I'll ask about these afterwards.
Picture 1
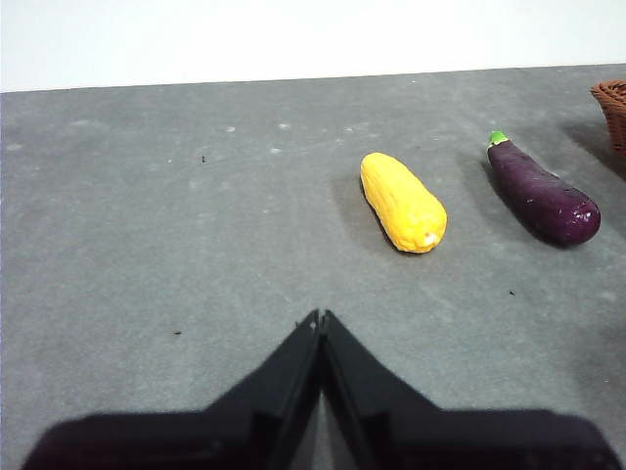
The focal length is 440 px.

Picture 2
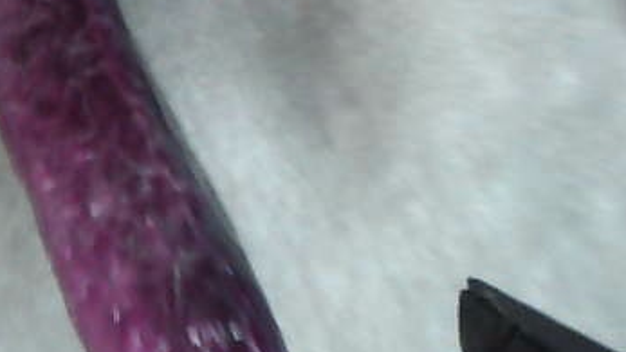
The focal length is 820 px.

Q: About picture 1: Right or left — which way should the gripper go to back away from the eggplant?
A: left
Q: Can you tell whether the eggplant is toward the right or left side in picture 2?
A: left
